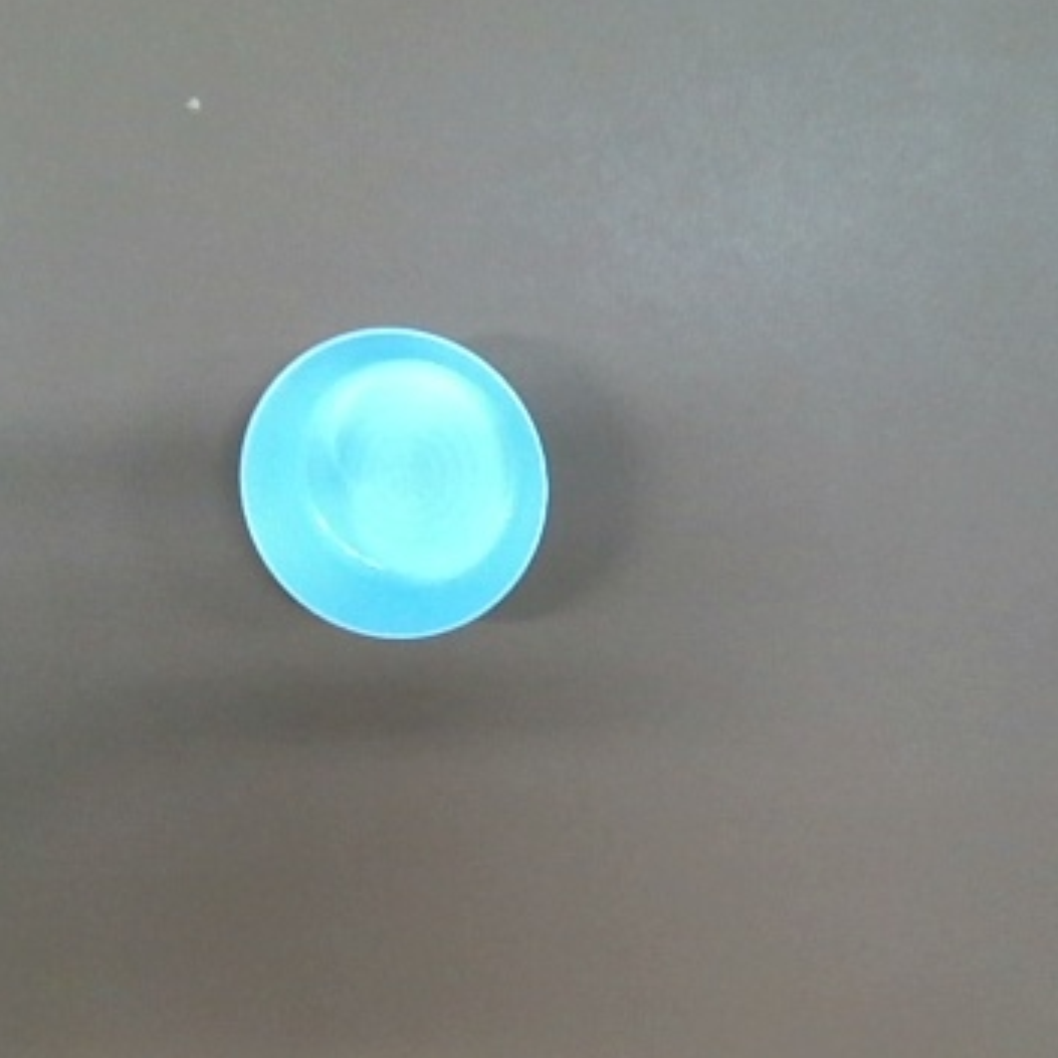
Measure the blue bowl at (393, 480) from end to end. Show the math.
Actual span ≈ 12.3 cm
Opposite edges: (239, 485), (550, 485)
Span in pixels = 550 − 239 = 311 px
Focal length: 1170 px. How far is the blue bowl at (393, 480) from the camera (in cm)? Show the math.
Depth = focal length × actual span ÷ span in pixels = 1170 × 12.3 ÷ 311 = 46.3 cm
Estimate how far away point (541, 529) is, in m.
0.468
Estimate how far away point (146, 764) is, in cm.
54.2
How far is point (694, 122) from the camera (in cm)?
44.6
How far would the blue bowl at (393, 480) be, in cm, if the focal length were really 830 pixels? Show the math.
Depth = focal length × actual span ÷ span in pixels = 830 × 12.3 ÷ 311 = 32.8 cm
